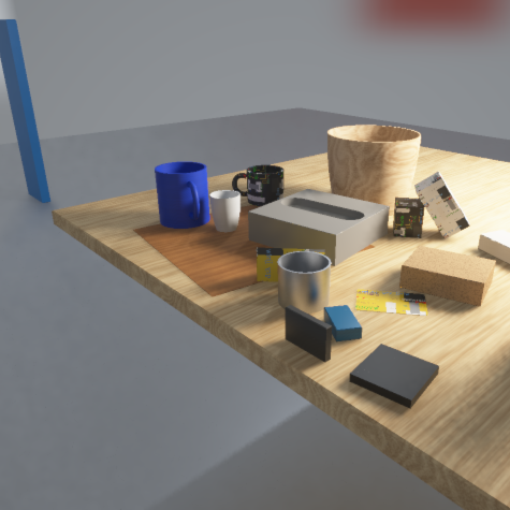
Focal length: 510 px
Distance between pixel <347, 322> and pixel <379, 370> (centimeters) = 8
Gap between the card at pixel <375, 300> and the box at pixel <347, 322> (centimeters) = 2
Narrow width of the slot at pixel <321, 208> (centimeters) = 5
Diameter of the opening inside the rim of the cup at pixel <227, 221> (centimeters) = 5
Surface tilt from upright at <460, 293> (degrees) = 0
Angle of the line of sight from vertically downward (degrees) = 66
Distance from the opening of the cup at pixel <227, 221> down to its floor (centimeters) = 6
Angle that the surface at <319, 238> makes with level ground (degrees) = 90
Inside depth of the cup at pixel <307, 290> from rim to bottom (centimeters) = 5
